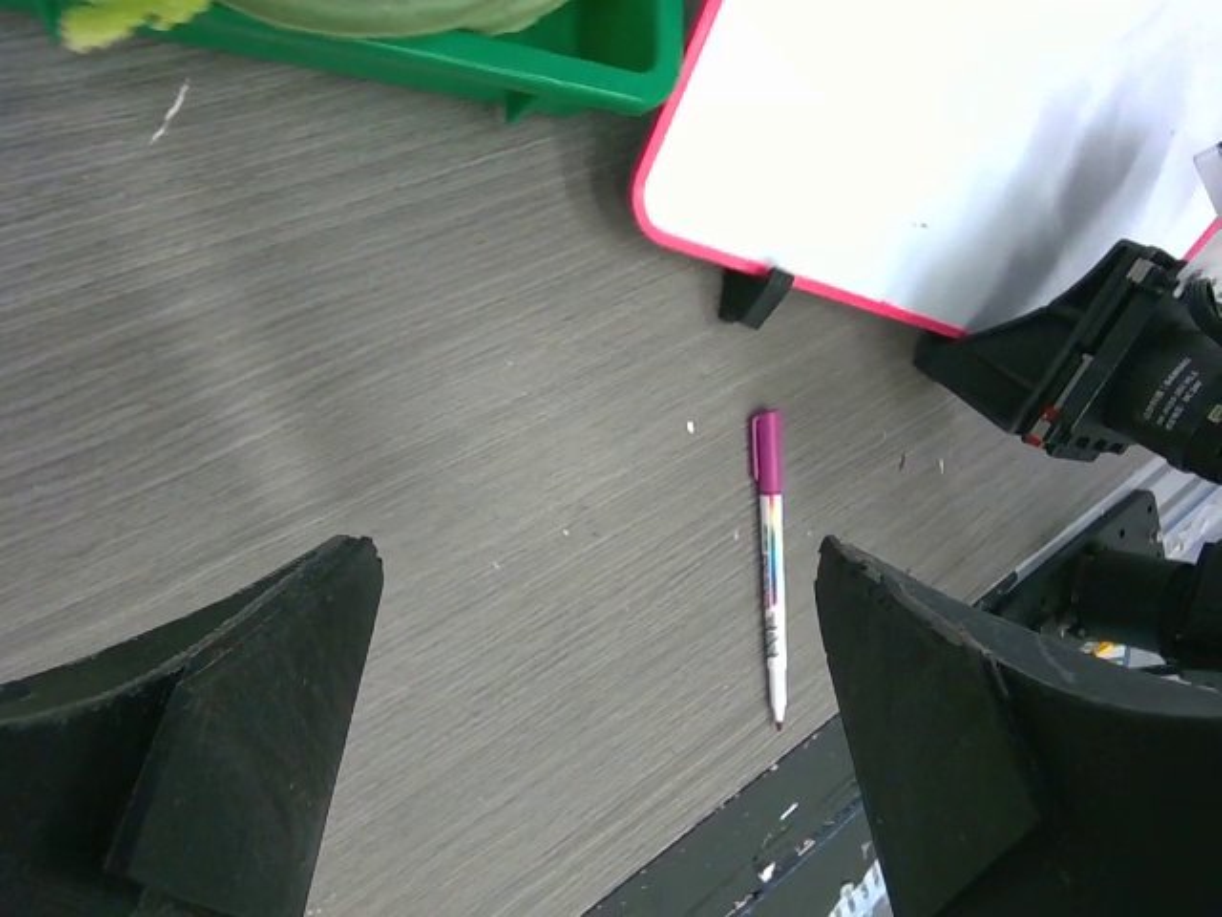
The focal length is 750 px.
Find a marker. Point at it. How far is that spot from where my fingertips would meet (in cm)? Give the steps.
Where the fingertips would meet: pixel (596, 554), depth: about 14.9 cm
Marker: pixel (768, 564), depth: about 38.5 cm
Ahead = object depth - fingertip depth = 38.5 - 14.9 = 23.6 cm
Right of the fingertips: about 8.3 cm
Down from the fingertips: about 3.4 cm
Straight-line distance = sqrt(ahead^2 + right^2 + down^2) = sqrt(23.6^2 + 8.3^2 + 3.4^2) = 25.2 cm
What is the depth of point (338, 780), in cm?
29.3
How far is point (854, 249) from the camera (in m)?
0.35
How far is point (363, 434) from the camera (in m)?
0.29
